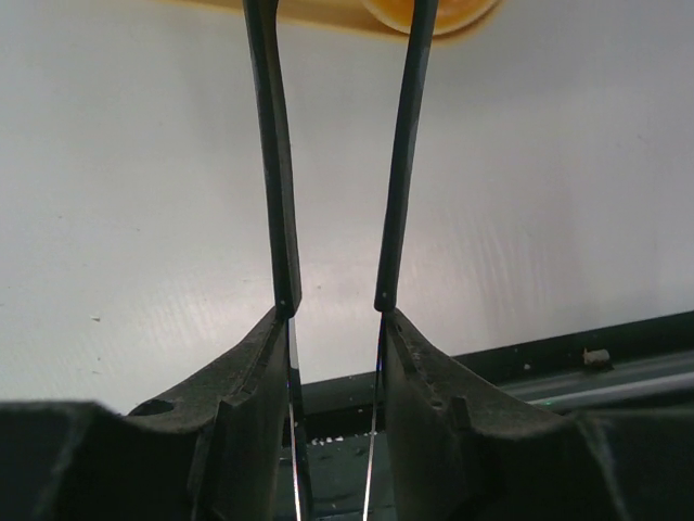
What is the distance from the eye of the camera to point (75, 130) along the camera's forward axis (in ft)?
0.771

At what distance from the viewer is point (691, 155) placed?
0.236 m

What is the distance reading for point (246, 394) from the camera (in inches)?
3.09

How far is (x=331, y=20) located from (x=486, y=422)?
20.0 centimetres

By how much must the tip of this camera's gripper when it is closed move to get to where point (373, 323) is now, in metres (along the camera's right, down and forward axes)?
(0.019, 0.020, 0.121)

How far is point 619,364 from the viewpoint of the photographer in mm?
284

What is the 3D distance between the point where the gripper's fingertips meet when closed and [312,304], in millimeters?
119

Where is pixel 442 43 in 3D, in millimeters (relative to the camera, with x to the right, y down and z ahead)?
(44, -100, 216)

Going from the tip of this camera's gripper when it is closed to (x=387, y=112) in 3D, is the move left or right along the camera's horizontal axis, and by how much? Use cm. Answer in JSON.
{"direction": "right", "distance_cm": 2.3}

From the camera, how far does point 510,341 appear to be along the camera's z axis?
0.898 feet

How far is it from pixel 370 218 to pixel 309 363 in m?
0.096

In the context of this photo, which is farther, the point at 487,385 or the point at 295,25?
the point at 295,25

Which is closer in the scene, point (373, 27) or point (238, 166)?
point (373, 27)

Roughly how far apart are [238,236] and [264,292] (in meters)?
0.035

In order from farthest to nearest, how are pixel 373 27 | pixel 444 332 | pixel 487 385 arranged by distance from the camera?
pixel 444 332, pixel 373 27, pixel 487 385

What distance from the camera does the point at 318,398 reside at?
29.0 centimetres

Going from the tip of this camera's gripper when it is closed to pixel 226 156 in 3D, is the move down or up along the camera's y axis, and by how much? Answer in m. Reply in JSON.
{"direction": "up", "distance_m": 0.070}

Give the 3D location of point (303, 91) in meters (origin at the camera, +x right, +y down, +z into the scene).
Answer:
(-0.022, -0.082, 0.228)

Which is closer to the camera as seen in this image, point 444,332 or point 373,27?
point 373,27

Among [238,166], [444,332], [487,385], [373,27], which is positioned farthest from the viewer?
[444,332]

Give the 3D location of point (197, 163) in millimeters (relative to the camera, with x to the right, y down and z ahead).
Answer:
(-77, -50, 240)

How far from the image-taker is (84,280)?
264 mm

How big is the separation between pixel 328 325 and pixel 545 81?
0.557 feet

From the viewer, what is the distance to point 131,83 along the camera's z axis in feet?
0.744

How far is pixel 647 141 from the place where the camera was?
0.766ft

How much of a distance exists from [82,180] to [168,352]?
0.356 ft

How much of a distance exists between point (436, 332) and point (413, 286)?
0.033 meters
